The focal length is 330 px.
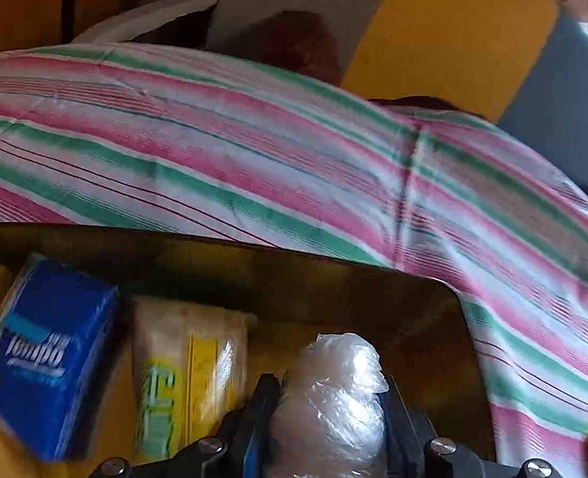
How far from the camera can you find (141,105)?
0.795 feet

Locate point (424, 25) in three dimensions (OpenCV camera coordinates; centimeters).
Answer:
(27.1, -50.1, 59.3)

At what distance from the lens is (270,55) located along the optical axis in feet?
2.085

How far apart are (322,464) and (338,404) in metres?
0.019

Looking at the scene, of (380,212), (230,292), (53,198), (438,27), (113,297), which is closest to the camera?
(113,297)

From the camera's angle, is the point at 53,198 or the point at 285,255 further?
the point at 53,198

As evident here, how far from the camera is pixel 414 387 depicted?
0.453 feet

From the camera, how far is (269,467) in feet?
0.241

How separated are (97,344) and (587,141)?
102.6 cm

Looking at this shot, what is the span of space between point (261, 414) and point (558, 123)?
0.922 m

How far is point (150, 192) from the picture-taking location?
0.190 meters

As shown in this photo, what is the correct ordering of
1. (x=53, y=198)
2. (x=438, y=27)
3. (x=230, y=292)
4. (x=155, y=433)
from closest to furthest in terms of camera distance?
(x=155, y=433)
(x=230, y=292)
(x=53, y=198)
(x=438, y=27)

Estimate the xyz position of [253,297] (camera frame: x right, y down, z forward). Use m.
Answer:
(-0.017, 0.024, 0.136)

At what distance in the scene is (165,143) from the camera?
219 mm

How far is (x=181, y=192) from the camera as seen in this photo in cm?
19.5

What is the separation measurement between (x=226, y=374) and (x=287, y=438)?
0.038 metres

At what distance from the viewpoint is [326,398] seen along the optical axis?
87mm

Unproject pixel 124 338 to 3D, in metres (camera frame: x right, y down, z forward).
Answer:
(-0.078, 0.042, 0.131)

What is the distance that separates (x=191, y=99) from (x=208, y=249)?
7.78 inches

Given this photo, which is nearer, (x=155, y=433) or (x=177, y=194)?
(x=155, y=433)

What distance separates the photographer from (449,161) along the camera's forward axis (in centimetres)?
29.5

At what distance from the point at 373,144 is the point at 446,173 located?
77mm
